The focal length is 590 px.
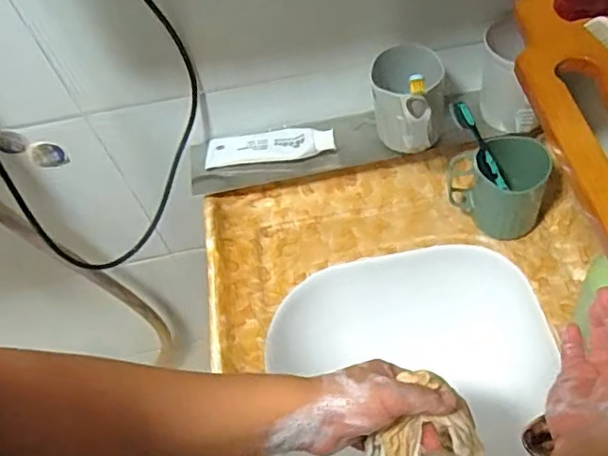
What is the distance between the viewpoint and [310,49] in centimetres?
74.7

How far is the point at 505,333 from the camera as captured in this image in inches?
28.14

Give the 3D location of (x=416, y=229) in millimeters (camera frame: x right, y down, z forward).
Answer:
(151, 2, 781)

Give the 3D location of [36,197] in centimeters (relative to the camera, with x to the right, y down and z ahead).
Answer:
(-35.0, -4.1, 81.9)

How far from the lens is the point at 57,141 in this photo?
0.767m

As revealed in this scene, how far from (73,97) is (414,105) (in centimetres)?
39.5

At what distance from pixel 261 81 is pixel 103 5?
0.722ft

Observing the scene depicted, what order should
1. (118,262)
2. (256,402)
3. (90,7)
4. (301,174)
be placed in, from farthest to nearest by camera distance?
(118,262), (301,174), (90,7), (256,402)

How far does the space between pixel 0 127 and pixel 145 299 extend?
1.106 ft

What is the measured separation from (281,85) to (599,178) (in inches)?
18.39

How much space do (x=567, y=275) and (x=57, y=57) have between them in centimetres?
62.3

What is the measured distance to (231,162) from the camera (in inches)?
31.95

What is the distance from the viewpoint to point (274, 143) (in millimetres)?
795

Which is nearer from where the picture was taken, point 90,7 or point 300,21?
point 90,7

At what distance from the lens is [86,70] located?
68.5 cm

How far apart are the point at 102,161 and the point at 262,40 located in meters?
0.263

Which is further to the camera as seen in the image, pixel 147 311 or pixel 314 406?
pixel 147 311

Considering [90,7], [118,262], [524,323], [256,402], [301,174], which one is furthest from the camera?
[118,262]

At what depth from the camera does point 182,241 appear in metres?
0.925

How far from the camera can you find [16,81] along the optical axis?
69.0cm

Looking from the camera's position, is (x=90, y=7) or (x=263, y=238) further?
(x=263, y=238)

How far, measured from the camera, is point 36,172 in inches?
31.23

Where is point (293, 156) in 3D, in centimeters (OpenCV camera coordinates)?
(-1.3, -9.7, 80.6)
